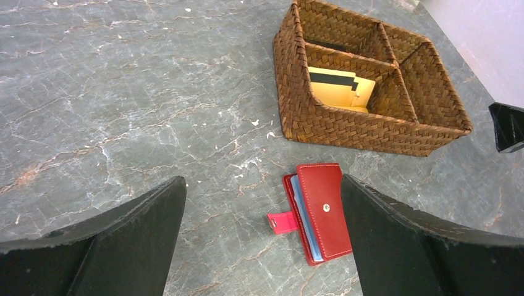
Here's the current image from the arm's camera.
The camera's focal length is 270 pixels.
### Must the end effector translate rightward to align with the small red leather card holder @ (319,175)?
Yes

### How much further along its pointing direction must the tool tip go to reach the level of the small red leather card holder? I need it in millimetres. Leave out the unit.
92

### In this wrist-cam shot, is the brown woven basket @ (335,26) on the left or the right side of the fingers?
right

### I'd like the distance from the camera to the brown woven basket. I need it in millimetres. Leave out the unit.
413

